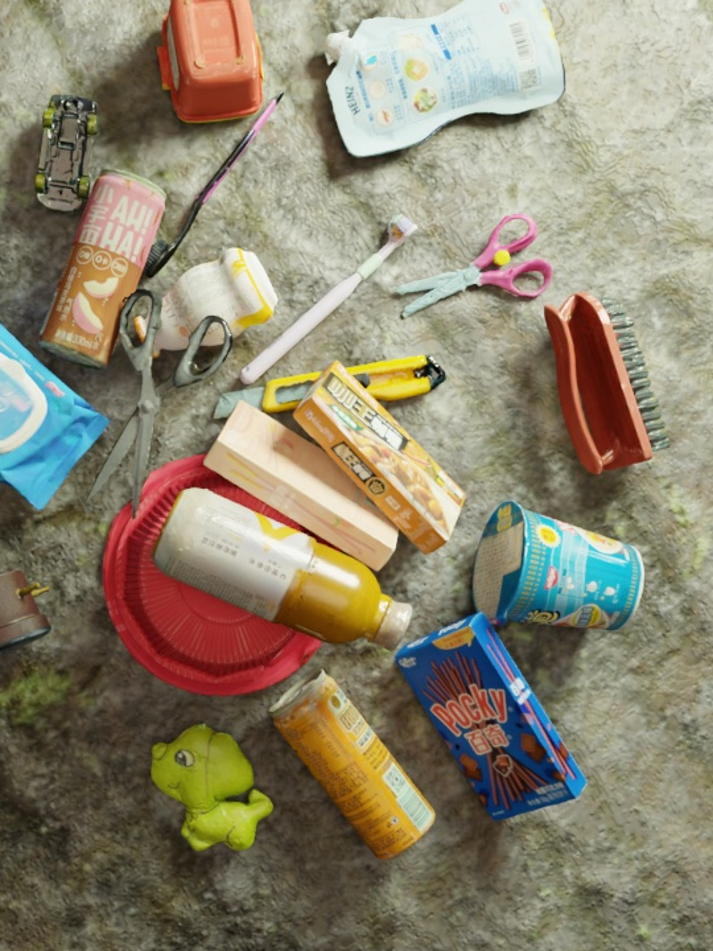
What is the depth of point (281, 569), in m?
0.839
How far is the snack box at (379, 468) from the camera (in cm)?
93.9
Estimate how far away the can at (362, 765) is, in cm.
94.2
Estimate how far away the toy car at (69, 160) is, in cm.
95.3
